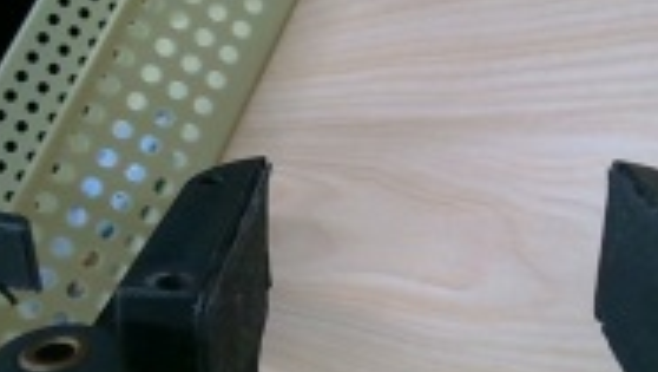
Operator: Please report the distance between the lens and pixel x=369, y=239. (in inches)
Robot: 10.8in
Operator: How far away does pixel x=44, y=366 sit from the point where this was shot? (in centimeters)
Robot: 6.7cm
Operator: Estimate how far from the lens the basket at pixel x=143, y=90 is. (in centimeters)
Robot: 36.6cm
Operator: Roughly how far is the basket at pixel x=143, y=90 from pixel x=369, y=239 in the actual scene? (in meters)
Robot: 0.151m
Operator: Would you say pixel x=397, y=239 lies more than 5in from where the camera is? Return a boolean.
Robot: true
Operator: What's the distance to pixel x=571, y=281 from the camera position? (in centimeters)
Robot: 20.2cm
